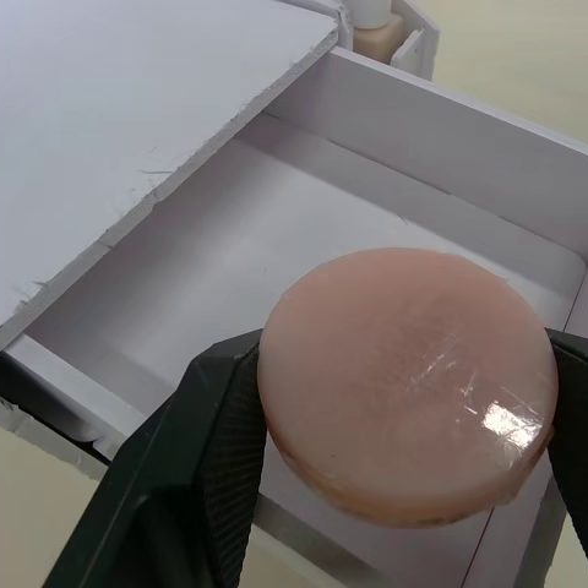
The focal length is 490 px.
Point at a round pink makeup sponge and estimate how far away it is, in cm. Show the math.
Position in the image: (408, 368)
Edge pixels: (260, 388), (556, 388)
Span in the image = 556 − 260 = 296 px
Actual span ≈ 5.2 cm
Distance = focal length × actual span / span in the image = 490 × 5.2 / 296 = 8.6 cm
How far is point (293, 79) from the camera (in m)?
0.159
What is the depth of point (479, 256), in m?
0.168
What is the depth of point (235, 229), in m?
0.171
